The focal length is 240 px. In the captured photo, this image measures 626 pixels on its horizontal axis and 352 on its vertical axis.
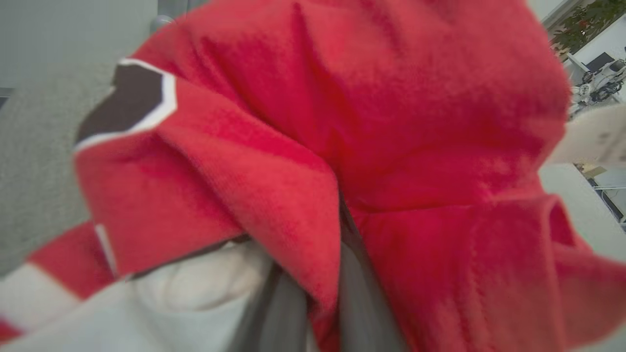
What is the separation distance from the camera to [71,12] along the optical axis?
29.7 centimetres

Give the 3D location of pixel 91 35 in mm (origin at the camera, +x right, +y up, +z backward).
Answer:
(-321, 203, -330)

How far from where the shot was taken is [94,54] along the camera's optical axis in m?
0.351

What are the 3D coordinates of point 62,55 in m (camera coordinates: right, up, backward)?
(-0.370, 0.179, -0.332)

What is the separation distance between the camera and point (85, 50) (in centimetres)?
34.1

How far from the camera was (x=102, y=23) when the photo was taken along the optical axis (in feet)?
1.060

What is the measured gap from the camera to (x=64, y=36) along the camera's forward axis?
0.315m

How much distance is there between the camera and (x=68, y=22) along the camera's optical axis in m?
0.303

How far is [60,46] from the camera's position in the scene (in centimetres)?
32.2

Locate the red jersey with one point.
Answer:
(391, 122)

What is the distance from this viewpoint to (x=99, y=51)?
0.350 metres
